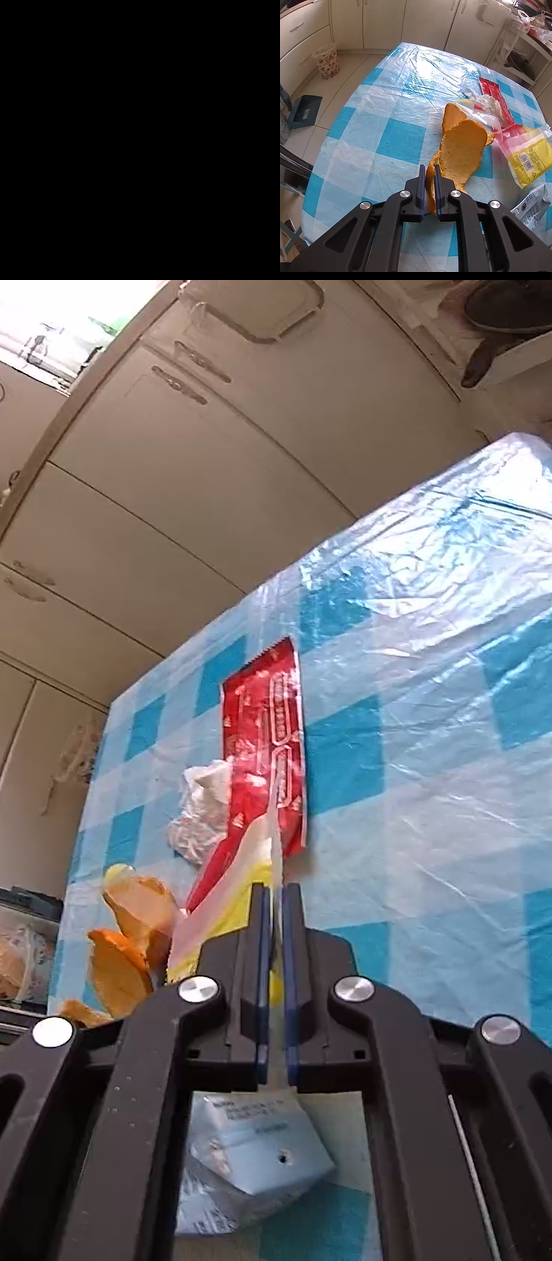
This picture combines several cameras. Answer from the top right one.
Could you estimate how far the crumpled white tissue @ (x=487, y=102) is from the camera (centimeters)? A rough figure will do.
21
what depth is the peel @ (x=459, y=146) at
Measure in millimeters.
136
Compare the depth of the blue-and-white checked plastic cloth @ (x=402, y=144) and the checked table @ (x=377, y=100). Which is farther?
checked table
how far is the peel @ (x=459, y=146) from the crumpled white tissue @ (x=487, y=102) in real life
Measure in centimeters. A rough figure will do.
13
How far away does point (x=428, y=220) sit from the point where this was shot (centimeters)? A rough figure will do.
12
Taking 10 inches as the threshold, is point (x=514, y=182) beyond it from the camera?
no
